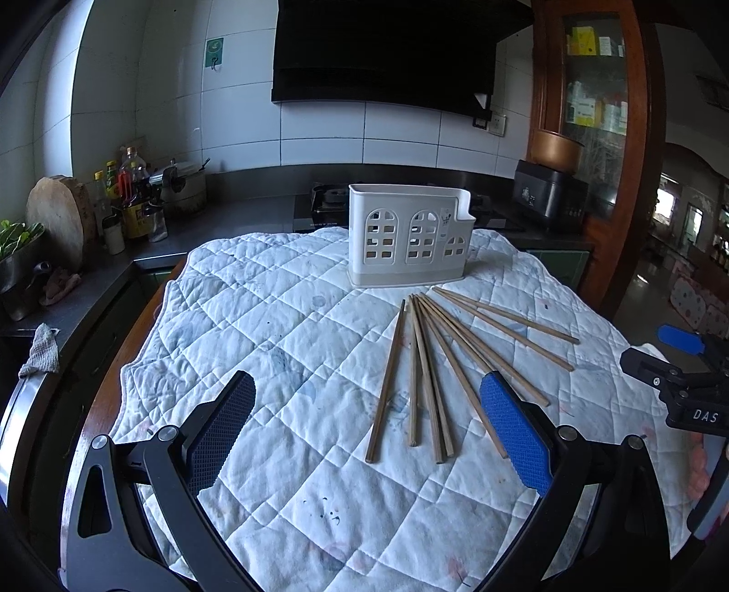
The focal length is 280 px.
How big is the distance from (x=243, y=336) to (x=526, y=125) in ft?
4.950

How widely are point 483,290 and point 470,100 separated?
3.157 feet

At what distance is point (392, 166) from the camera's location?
3.478 ft

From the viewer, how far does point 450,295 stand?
1.342ft

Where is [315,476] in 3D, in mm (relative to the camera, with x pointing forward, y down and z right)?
(179, 139, -40)

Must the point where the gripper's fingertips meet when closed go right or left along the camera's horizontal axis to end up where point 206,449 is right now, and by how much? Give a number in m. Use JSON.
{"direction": "left", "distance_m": 0.048}

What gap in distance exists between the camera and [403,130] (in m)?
1.005

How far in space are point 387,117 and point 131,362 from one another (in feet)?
3.716

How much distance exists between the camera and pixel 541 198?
2.800 feet

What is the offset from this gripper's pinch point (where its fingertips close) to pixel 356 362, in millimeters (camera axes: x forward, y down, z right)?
(158, 36, -12)

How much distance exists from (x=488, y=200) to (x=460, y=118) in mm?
440

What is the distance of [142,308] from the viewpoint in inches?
22.44

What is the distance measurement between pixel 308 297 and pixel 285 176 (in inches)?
31.30

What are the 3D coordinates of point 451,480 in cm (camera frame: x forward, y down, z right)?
(17.8, 14.6, 6.5)

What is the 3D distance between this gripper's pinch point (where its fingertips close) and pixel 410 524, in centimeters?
13.3

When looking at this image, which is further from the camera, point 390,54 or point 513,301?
point 390,54

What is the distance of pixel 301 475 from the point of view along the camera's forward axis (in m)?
0.178

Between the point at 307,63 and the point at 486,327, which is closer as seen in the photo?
the point at 486,327

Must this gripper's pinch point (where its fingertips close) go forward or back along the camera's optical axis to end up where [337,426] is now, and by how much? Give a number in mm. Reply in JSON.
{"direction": "forward", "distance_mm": 91}

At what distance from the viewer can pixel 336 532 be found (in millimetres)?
141

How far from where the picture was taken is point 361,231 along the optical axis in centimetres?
37.4

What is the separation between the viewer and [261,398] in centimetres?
24.0

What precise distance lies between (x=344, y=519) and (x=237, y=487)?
8.5 cm

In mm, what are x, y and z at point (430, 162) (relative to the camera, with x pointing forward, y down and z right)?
(1105, -572, 272)

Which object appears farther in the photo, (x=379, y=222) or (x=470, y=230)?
(x=470, y=230)

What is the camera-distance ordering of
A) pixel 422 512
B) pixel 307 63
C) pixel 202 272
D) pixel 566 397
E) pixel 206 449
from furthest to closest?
pixel 307 63, pixel 202 272, pixel 566 397, pixel 422 512, pixel 206 449

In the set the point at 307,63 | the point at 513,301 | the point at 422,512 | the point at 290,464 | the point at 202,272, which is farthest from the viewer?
the point at 307,63
